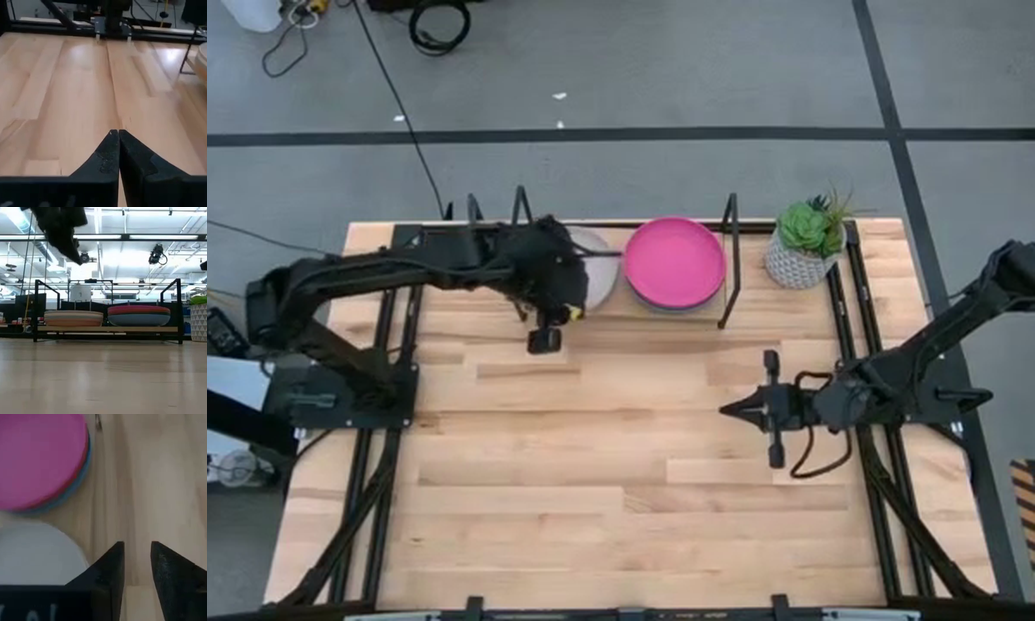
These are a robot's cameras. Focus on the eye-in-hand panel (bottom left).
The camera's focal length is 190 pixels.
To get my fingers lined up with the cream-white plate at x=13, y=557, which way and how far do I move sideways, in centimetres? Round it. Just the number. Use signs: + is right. -16
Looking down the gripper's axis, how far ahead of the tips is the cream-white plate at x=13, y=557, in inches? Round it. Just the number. 5
